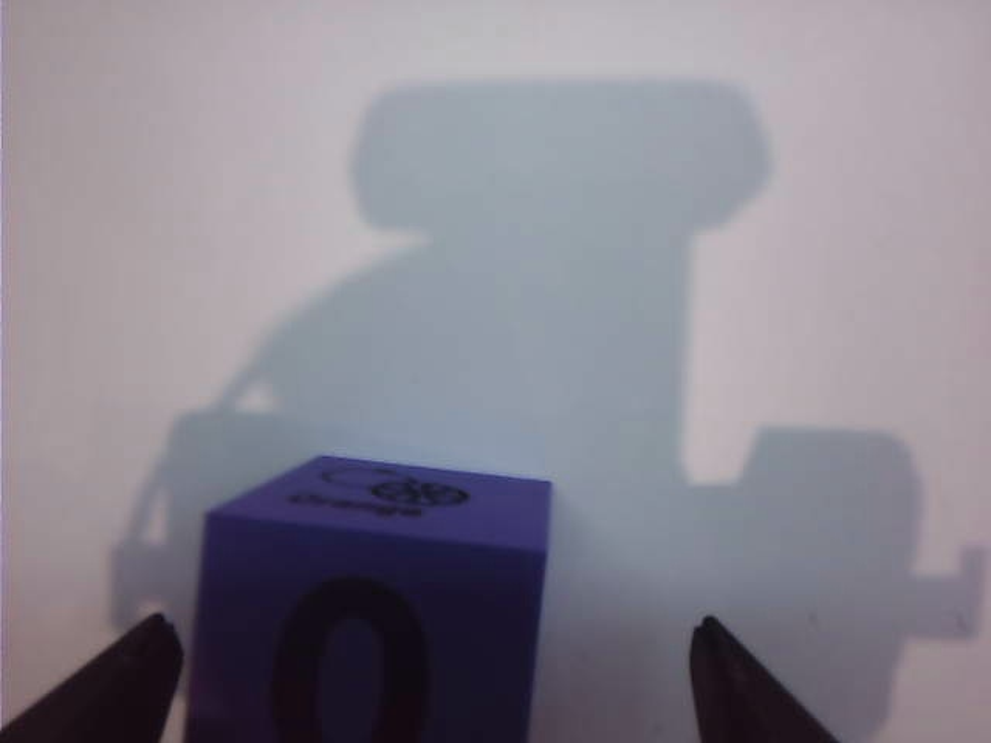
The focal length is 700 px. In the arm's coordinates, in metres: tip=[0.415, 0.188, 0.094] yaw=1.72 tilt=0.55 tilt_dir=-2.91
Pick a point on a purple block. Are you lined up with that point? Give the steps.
Purple block: pixel (369, 607)
Spot straight below the gripper: (444, 629)
Offset right in the picture ≈ -0.012 m
Offset up in the picture ≈ 0.003 m
Picture right, in the arm's axes = (cos(yaw), sin(yaw)) = (cos(1.72), sin(1.72)) = (-0.149, 0.989)
Picture up, in the arm's axes = (-sin(yaw), cos(yaw)) = (-0.989, -0.149)
Move = offset right × picture right + offset up × picture up = -0.012 × (-0.149, 0.989) + 0.003 × (-0.989, -0.149) = (-0.001, -0.012) m
Target = tip + move = (0.415, 0.188) + (-0.001, -0.012) = (0.414, 0.176) m
Distance to move = √((-0.001)² + (-0.012)²) = 0.012 m
Lined up (within 0.02 m)? 0.012 < 0.02, so yes
